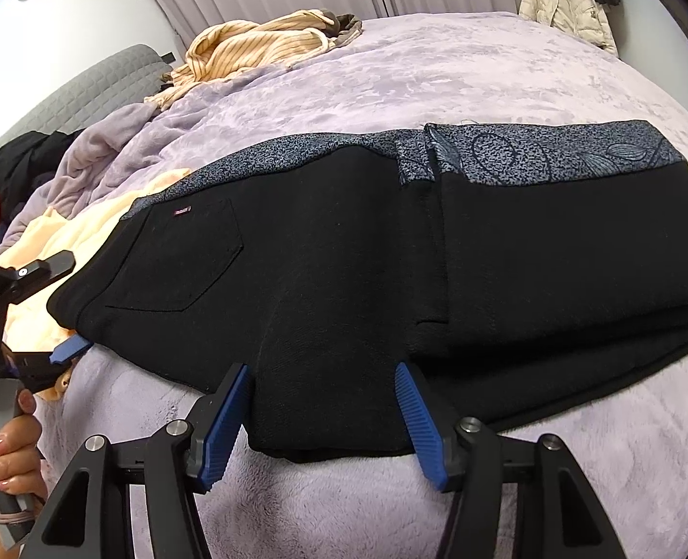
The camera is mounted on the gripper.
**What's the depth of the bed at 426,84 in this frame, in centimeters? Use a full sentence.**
Seen from the camera, the bed at 426,84 lies at a depth of 30.2 centimeters.

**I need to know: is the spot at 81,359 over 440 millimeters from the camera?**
no

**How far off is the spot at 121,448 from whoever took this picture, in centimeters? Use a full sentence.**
From the lens, the spot at 121,448 is about 5.8 centimeters away.

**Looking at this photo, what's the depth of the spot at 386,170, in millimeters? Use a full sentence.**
The spot at 386,170 is at a depth of 180 millimeters.

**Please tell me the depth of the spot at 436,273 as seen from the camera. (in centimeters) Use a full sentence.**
Measured from the camera, the spot at 436,273 is 12.8 centimeters away.

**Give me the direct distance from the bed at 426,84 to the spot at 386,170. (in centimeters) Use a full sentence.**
Between the bed at 426,84 and the spot at 386,170, the distance is 22.5 centimeters.

